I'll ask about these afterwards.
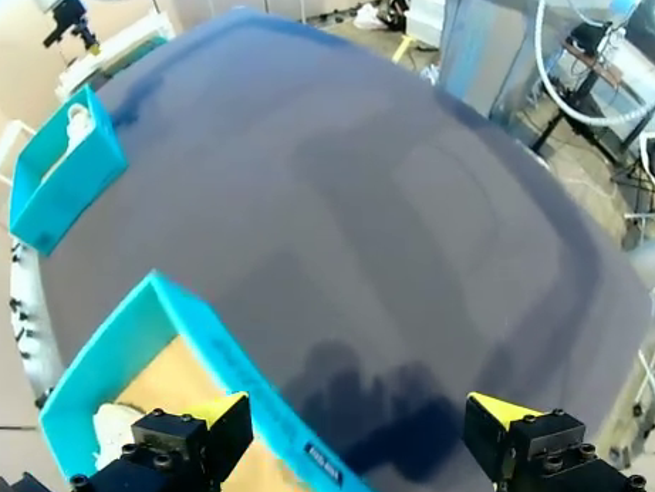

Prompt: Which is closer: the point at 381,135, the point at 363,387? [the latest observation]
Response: point at 363,387

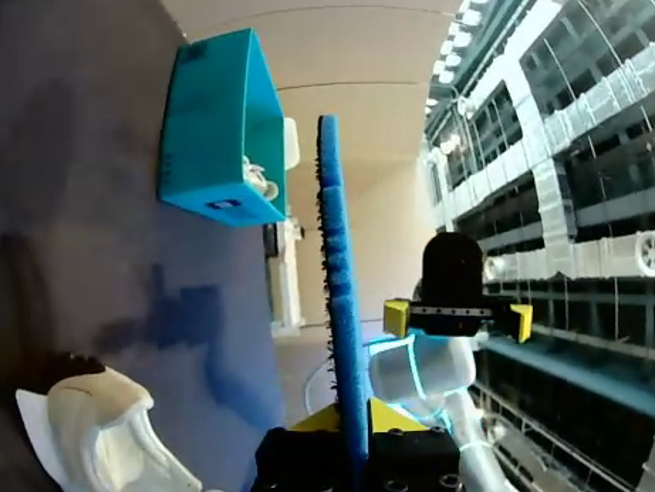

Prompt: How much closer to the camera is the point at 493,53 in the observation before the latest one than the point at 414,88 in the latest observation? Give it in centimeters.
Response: 156

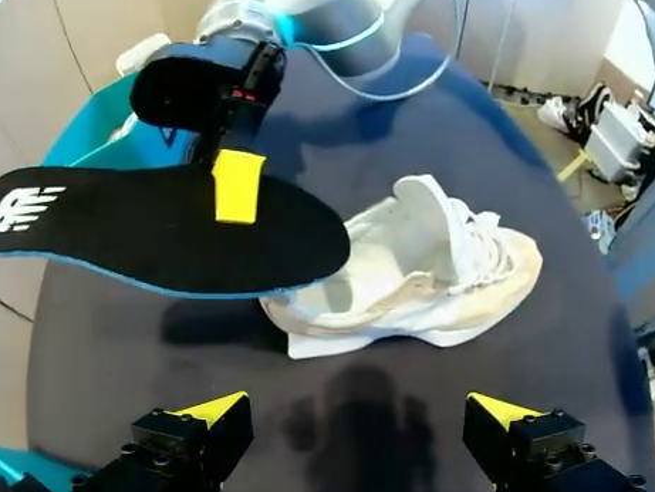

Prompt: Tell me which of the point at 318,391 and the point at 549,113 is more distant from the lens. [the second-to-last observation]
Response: point at 549,113

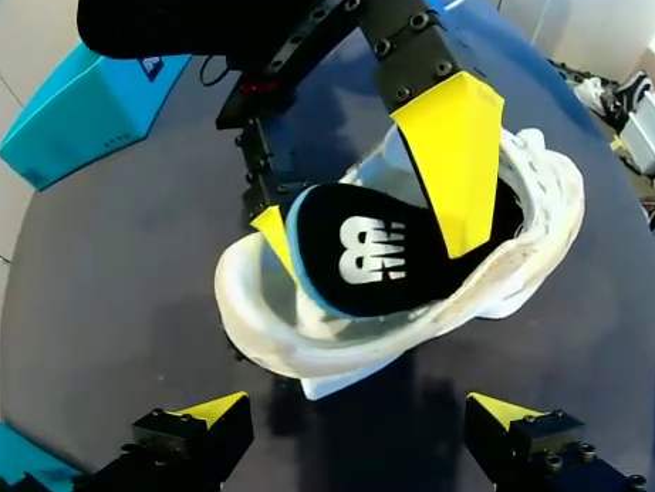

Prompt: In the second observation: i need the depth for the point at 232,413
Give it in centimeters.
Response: 55

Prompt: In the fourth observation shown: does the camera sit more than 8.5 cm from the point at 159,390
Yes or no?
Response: yes

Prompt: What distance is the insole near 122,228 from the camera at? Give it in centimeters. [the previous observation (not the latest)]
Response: 12

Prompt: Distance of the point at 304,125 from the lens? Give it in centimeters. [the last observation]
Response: 30

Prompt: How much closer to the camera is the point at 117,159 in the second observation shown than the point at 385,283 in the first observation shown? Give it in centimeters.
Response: 11

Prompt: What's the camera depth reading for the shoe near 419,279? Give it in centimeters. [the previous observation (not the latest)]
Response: 20

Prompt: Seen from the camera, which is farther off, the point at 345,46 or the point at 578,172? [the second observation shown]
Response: point at 578,172

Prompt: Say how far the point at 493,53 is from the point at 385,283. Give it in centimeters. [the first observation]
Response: 78

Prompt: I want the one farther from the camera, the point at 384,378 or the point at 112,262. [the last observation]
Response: point at 112,262

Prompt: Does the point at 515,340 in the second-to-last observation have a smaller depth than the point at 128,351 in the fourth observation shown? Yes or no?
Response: no

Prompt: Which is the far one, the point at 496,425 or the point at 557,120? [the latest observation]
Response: point at 557,120

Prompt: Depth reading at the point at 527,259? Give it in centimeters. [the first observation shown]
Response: 41

